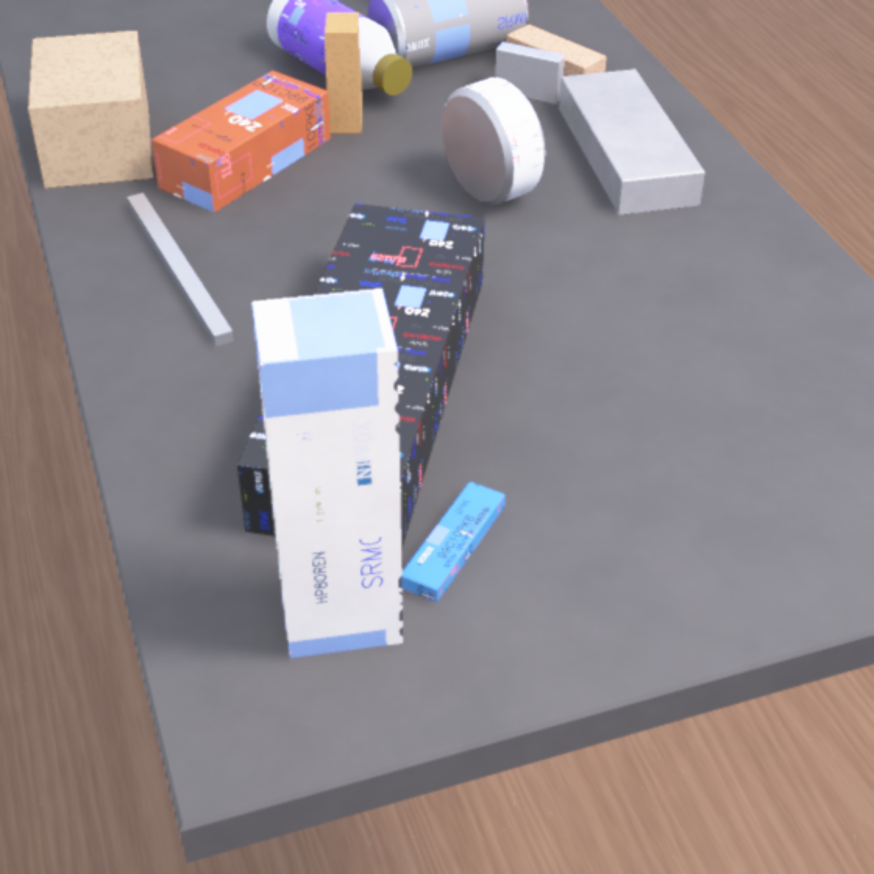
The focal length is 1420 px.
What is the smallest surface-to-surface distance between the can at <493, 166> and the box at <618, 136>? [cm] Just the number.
5

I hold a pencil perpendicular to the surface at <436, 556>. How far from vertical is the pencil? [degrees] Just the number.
0

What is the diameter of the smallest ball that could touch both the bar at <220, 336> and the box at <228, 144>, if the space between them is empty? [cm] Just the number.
2

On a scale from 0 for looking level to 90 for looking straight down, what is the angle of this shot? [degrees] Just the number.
42

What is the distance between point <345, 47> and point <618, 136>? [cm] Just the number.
21

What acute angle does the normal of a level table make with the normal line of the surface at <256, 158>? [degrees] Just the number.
90

